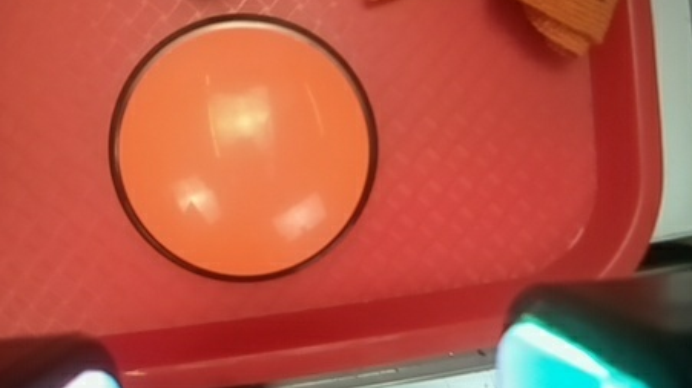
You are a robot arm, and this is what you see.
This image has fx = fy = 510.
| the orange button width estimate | 7.4 cm. |
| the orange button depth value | 14.1 cm. |
